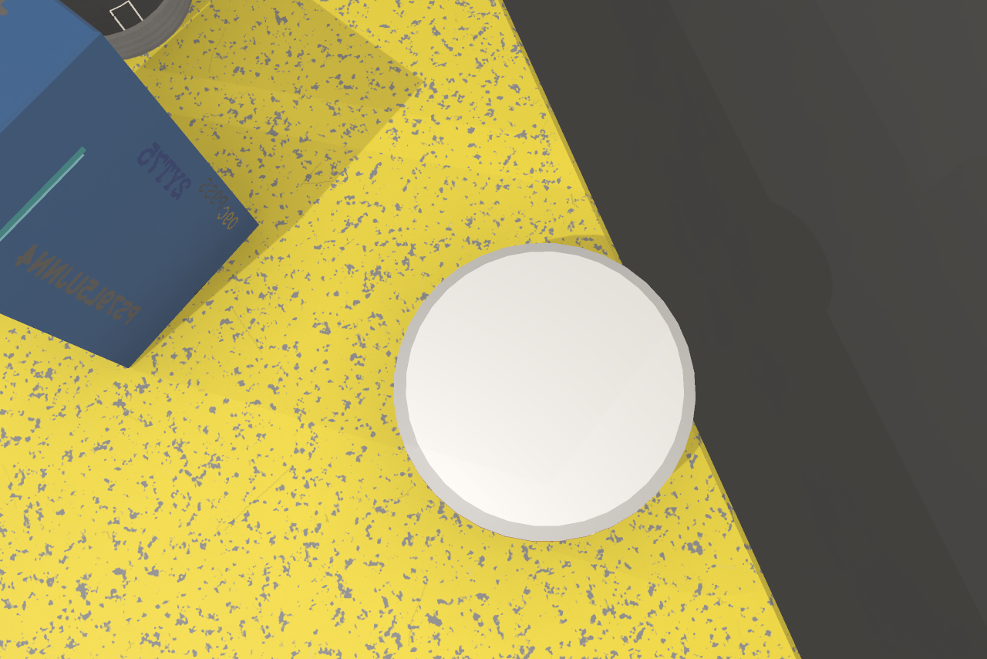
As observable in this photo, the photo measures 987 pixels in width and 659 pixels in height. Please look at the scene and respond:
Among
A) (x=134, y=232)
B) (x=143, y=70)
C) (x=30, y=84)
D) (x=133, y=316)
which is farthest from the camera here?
(x=143, y=70)

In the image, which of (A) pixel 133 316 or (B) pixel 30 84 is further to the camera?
(A) pixel 133 316

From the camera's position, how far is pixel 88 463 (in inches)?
10.44

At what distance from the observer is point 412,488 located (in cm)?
26.1

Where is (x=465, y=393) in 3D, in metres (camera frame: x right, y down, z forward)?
(-0.008, 0.018, 0.232)

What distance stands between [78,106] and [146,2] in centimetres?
12.0

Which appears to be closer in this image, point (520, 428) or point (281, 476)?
point (520, 428)

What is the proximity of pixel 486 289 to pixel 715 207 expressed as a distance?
49.8 cm

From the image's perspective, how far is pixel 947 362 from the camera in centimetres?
45.6

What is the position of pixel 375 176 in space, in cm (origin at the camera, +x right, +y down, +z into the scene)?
(-4.0, -5.2, 28.6)

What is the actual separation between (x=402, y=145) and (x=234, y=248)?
0.218 feet

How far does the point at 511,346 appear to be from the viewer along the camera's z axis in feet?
0.772

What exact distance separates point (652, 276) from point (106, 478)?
2.493 feet

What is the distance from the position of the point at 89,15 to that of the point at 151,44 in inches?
1.02

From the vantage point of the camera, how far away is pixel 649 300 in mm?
237

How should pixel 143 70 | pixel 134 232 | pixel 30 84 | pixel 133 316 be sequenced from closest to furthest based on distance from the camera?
pixel 30 84, pixel 134 232, pixel 133 316, pixel 143 70

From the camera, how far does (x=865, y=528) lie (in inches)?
25.37

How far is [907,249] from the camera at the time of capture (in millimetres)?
452

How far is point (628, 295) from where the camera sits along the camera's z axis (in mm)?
238

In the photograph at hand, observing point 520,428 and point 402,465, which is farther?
point 402,465

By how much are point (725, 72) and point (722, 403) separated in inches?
15.61

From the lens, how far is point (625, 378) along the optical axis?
0.232 m

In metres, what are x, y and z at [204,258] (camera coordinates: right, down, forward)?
(-0.092, -0.023, 0.266)
